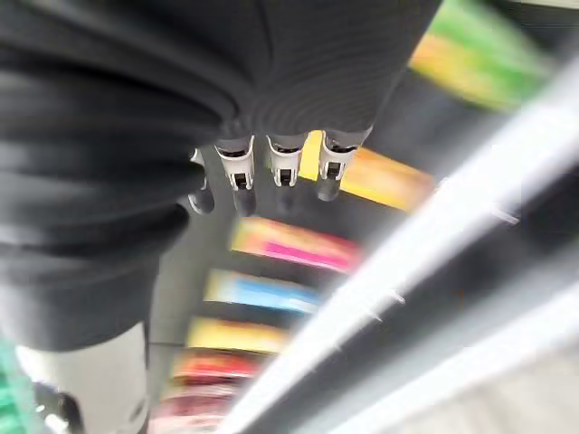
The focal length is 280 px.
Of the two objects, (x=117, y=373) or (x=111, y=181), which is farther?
(x=117, y=373)

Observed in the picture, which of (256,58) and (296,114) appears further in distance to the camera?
(296,114)

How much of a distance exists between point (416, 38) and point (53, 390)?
0.11m

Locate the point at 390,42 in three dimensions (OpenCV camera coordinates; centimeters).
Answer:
(2.4, -3.9, 5.9)

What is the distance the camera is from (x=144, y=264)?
61 millimetres

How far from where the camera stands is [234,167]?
0.14 m

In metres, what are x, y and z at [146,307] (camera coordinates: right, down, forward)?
(-0.033, 0.019, 0.072)

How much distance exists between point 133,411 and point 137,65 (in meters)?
0.09

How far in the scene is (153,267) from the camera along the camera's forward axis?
0.216 feet

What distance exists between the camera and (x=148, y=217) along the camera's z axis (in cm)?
6.1

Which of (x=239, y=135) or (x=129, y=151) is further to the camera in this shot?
(x=239, y=135)

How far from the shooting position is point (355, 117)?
3.38 inches

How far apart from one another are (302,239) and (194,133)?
0.36 m

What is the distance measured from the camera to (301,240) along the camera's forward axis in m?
0.42

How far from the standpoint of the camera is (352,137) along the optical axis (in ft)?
0.38

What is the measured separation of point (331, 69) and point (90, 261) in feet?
0.21

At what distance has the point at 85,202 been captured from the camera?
4.9 centimetres

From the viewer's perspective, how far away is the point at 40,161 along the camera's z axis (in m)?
0.04

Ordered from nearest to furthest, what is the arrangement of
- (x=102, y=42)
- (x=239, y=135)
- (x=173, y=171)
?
(x=102, y=42) → (x=173, y=171) → (x=239, y=135)

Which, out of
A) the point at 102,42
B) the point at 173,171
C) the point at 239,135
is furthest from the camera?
the point at 239,135

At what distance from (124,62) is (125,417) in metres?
0.09

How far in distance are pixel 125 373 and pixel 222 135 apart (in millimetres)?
69

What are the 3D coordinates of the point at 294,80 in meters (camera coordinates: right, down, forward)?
(0.004, -0.034, 0.064)
